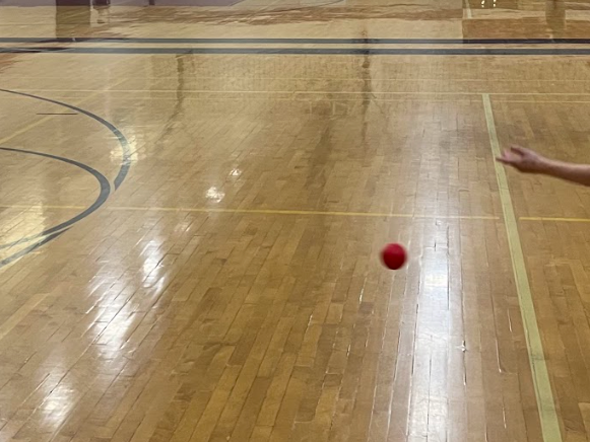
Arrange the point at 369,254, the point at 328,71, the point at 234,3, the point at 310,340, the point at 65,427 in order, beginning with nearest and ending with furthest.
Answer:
the point at 65,427
the point at 310,340
the point at 369,254
the point at 328,71
the point at 234,3

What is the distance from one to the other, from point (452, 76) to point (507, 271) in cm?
602

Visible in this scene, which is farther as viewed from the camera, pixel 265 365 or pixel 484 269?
pixel 484 269

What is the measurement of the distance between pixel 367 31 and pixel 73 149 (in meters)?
7.55

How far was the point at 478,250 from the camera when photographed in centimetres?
547

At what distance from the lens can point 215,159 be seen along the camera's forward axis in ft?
25.0

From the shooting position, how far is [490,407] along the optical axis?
3.75 m

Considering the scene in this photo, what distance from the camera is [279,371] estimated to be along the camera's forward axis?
162 inches

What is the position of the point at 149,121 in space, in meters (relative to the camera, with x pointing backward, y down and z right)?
(-8.98, -0.81, -1.17)

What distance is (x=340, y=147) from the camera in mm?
7930

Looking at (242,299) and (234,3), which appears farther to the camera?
(234,3)

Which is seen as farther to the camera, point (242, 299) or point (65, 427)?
point (242, 299)

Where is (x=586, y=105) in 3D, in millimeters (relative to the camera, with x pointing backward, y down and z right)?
(-9190, -989, 2508)

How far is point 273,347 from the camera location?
14.3 feet

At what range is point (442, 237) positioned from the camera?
18.7 ft

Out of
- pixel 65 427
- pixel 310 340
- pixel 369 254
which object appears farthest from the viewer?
pixel 369 254

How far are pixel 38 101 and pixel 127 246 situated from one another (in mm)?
4630

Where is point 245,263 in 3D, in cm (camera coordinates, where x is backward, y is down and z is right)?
(-542, 20, -24)

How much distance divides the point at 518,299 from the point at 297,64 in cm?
752

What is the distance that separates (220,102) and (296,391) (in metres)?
6.08

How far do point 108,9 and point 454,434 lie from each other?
16.1 m

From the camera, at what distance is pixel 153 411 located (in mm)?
3827

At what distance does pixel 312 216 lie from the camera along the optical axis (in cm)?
618
